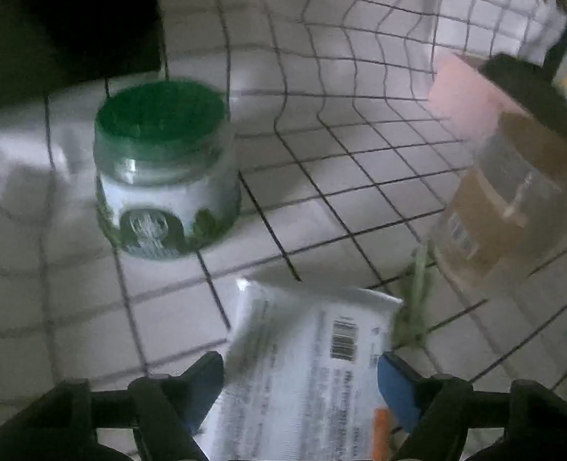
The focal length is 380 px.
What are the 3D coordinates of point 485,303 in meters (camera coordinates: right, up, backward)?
(0.134, -0.047, -0.225)

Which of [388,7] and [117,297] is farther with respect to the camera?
[388,7]

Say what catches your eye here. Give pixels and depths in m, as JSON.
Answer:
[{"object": "tan lid", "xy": [549, 144], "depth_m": 0.166}, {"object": "green-lidded jar", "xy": [166, 170], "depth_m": 0.173}, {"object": "soft pale-blue wipes pack", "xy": [312, 368], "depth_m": 0.181}, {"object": "pink box", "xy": [464, 90], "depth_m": 0.358}]

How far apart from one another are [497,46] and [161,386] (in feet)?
1.73

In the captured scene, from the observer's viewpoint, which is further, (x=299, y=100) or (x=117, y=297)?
(x=299, y=100)

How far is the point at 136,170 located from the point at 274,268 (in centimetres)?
9.7

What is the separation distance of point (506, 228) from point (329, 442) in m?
0.15

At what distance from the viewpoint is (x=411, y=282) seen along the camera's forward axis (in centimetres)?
22.8

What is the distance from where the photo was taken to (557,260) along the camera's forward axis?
266 mm

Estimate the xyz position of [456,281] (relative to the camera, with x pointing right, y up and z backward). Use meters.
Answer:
(0.112, -0.032, -0.230)

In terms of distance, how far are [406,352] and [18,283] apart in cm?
22.0

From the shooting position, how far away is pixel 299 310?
0.20 meters

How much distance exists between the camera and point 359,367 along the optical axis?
0.18 m

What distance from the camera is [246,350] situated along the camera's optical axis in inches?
7.23

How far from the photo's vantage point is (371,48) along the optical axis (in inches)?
14.20

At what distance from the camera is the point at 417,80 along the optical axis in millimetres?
393

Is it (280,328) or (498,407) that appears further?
(280,328)

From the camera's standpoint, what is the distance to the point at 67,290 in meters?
0.18
